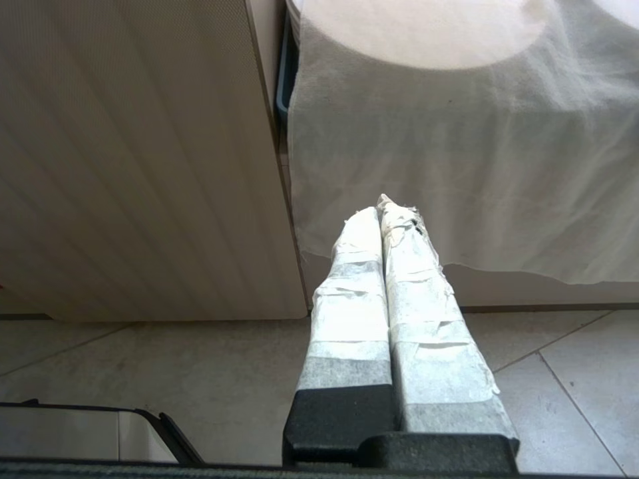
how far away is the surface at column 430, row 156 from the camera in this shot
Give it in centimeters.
Approx. 38 cm.
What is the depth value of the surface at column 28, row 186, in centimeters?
Approx. 41 cm.
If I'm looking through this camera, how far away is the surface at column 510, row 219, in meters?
Approx. 0.44 m.
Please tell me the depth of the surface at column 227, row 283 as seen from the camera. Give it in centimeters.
Approx. 58 cm.
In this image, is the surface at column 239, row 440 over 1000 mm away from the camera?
No.
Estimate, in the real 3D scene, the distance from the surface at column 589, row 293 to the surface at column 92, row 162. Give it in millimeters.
Approx. 673 mm.
